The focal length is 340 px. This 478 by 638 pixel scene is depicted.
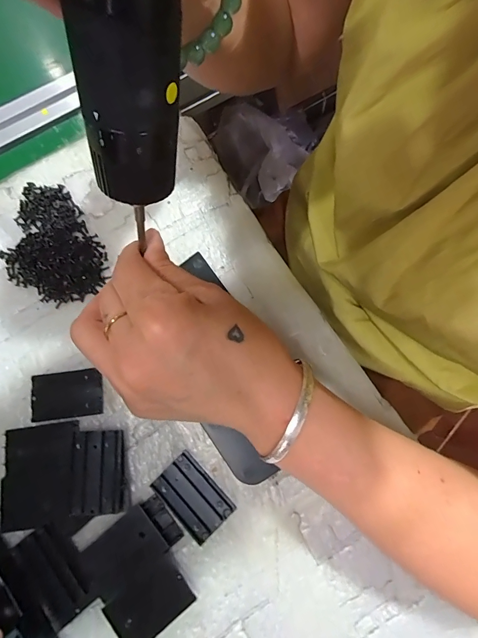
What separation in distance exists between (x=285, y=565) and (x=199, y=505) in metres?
0.071

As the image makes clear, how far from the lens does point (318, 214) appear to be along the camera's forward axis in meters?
0.309

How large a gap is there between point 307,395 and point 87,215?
9.67 inches

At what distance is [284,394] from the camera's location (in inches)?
6.37

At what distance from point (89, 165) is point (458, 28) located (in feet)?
0.917

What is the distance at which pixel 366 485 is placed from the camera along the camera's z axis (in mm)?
162

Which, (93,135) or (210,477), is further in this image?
(210,477)

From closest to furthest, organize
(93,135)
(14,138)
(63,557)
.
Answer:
(93,135), (63,557), (14,138)

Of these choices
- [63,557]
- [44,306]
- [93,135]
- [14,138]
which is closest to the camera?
[93,135]

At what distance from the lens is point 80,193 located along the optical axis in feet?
0.986

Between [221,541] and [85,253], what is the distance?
0.805ft

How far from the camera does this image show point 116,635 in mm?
228

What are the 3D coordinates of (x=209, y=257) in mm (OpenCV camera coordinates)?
(-24, -52, 287)

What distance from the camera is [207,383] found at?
0.150 metres

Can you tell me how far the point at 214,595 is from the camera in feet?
0.771

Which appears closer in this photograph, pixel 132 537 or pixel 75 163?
pixel 132 537

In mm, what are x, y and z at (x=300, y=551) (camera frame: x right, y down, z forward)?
(43, 163, 240)

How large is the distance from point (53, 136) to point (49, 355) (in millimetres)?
207

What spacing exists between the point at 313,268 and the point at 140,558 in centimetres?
28.2

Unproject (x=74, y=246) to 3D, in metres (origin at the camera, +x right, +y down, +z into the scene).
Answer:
(-0.138, -0.061, 0.287)

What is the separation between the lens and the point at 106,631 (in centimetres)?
22.9

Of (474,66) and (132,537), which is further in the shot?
(132,537)

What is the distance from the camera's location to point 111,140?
0.120 metres
